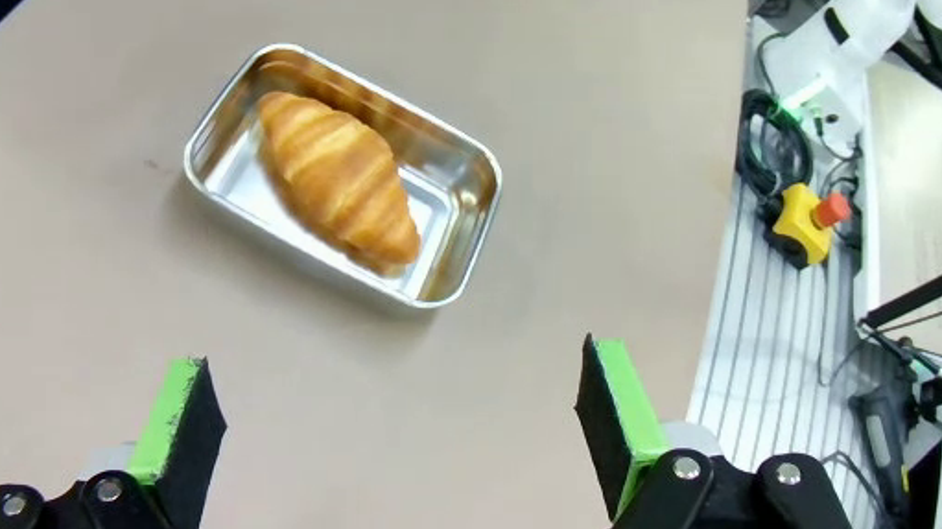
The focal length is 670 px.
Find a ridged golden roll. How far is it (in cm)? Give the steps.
Location: (338, 176)
Opposite edges: (258, 125), (417, 231)
Apparent size = √((417 - 258)² + (231 - 125)²) = 191 px
True size ≈ 12.7 cm
Distance = focal length · true size / apparent size = 670 · 12.7 / 191 = 44.5 cm
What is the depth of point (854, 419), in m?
0.667
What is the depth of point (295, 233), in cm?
42.8
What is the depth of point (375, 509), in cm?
36.2
